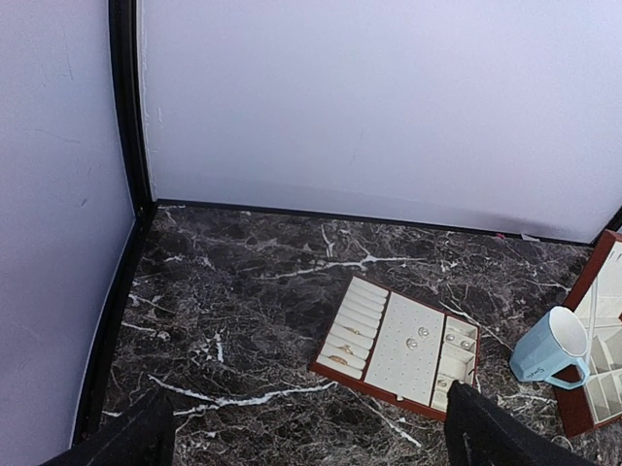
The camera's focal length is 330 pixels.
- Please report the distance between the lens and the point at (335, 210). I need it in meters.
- 0.603m
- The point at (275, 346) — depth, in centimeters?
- 39.5cm
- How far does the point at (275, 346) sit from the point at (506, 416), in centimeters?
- 35.0cm
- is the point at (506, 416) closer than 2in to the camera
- no
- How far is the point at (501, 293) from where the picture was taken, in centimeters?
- 52.1cm
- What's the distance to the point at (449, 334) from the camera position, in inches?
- 16.6in
